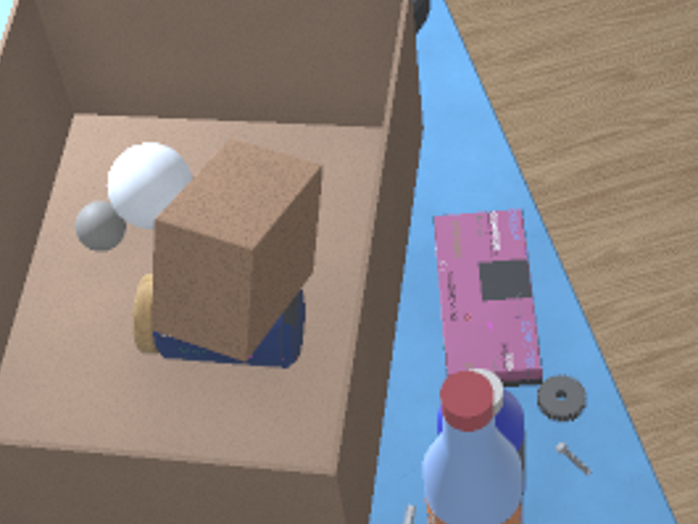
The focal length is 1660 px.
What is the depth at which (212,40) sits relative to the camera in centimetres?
128.8

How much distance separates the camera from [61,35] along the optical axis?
4.284 ft

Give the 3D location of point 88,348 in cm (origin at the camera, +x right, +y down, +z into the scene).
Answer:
(-19.9, 6.6, 125.7)

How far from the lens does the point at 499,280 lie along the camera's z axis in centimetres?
123.5

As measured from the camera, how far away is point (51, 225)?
1.326 metres

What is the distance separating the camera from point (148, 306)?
47.28 inches

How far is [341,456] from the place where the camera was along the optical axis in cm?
100.9

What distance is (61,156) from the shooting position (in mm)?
1365

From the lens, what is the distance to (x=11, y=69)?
1.235 metres

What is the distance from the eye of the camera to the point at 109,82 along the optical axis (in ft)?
4.425
